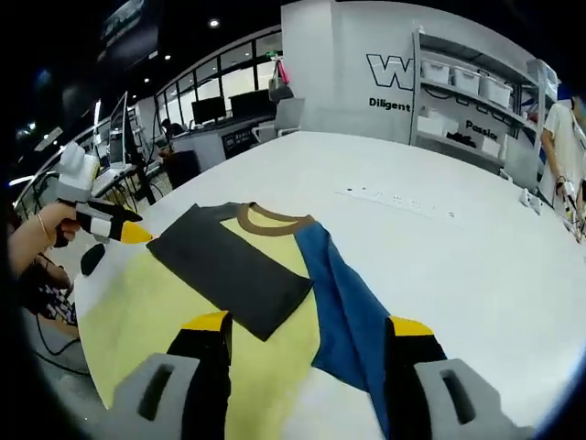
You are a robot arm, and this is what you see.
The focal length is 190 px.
Question: What is the depth value of the spot at x=261, y=331 (millimetres)?
Answer: 173 mm

Question: What's the depth to the spot at x=428, y=182 (millimetres)?
Answer: 429 mm

Question: Compute the depth of the spot at x=306, y=265 in camera coordinates. (Unit: millimetres)
Answer: 240 mm

Question: camera to the spot at x=250, y=221 distance pls
(Unit: millimetres)
Answer: 322 mm

Question: Find the distance between the spot at x=376, y=233 and the camera. (Unit: millimetres)
Answer: 286 mm

Question: What is the distance between the camera and the spot at x=414, y=182 (millimetres)?
Answer: 426 mm

Question: What's the z-distance of the spot at x=374, y=178 from the camera (millimetres)?
Answer: 447 mm

